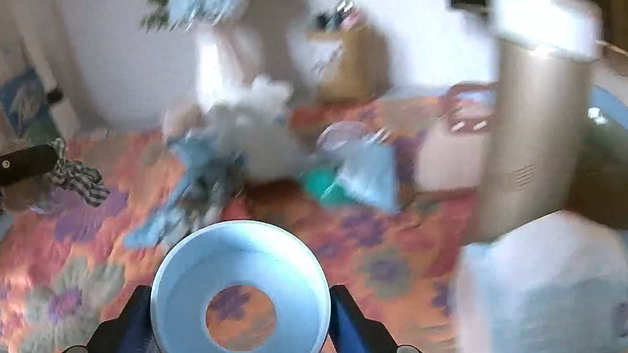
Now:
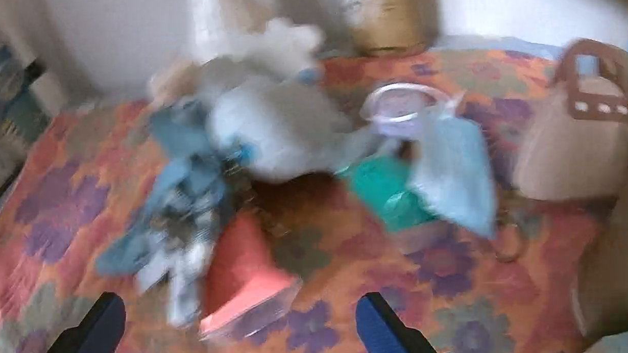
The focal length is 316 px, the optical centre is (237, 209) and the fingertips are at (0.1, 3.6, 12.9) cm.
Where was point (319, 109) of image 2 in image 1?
[288, 140]
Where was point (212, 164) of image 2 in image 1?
[220, 168]
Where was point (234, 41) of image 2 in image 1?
[229, 90]
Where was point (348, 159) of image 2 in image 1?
[304, 170]
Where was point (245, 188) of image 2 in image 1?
[239, 185]
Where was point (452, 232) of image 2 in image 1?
[370, 211]
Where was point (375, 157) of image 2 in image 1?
[320, 168]
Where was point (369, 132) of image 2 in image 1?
[320, 155]
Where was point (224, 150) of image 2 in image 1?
[228, 160]
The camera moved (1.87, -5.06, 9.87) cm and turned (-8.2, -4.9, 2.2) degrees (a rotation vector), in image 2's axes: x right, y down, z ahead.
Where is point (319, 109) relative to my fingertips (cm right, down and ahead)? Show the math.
Match in image 1: (288, 140)
Lens distortion: too large to triangulate
Depth by eye ≈ 18.4 cm
Right of the camera ≈ 5.1 cm
Down from the camera ≈ -6.2 cm
Offset = (right, down, depth) - fingertips = (5.1, -6.2, 18.4) - (0.1, 3.6, 12.9) = (5.0, -9.8, 5.5) cm
Would closing now pinch that exact spot? no
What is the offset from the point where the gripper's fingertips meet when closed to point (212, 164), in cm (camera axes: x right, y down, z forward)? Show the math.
Match in image 1: (220, 168)
Lens distortion: small
With the camera's turn undone = (220, 168) rotated by (8.2, 4.9, -2.2) degrees = (244, 121)
Parallax in y = 121 - 164 = -43 px
Pixels from centre = 121 - 209 = -88 px
Depth = (focal length · move down - pixels from centre · move ahead) / parallax = (316 · (-5.06) - (-88) · 9.87) / (-43) = (-1598.96 - (-868.56)) / (-43) = -730.4 / (-43) = 17.0 cm
Right of the camera = (x - centre x) · depth / focal length = (212 - 237) · 17.0 / 316 = -1.3 cm
Down from the camera = (y - centre y) · depth / focal length = (164 - 209) · 17.0 / 316 = -2.4 cm
Offset = (right, down, depth) - fingertips = (-1.3, -2.4, 17.0) - (0.1, 3.6, 12.9) = (-1.4, -6.0, 4.1) cm
Would closing now pinch that exact spot? no
